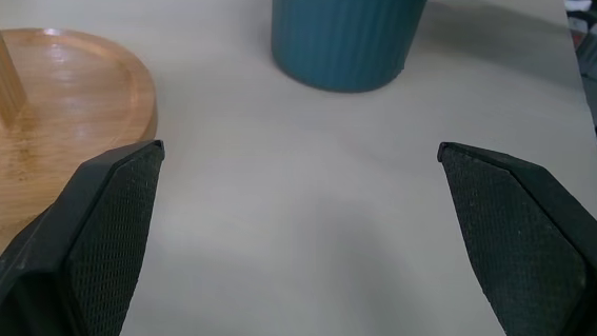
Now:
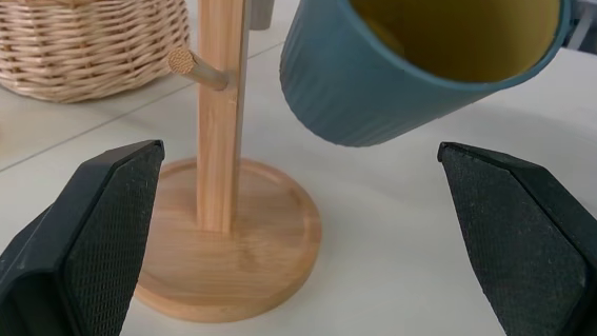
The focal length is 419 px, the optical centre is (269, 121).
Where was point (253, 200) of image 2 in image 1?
[58, 81]
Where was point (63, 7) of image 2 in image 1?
out of view
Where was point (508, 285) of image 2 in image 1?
on the gripper
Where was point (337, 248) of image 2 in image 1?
[184, 132]
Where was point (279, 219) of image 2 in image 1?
[92, 101]
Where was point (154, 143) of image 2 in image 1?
on the gripper
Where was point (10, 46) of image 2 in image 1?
out of view
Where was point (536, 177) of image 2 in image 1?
on the gripper
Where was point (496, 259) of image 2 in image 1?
on the gripper
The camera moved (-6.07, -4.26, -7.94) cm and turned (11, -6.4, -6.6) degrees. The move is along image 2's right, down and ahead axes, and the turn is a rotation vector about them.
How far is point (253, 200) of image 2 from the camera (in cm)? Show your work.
Match in image 1: (58, 81)
Lens distortion: small
Without the rotation = (58, 81) rotated by (-11, 6.4, 6.6) degrees = (116, 141)
Parallax in x = 116 - 253 = -137 px
Pixels from centre = 116 - 269 = -153 px
Depth = (focal length · move right - pixels from centre · move ahead) / parallax = (419 · (-6.07) - (-153) · (-7.94)) / (-137) = (-2543.33 - 1214.82) / (-137) = -3758.15 / (-137) = 27.4 cm
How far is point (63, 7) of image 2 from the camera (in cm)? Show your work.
Match in image 1: out of view, so can't triangulate
Depth by eye ≈ 32.1 cm
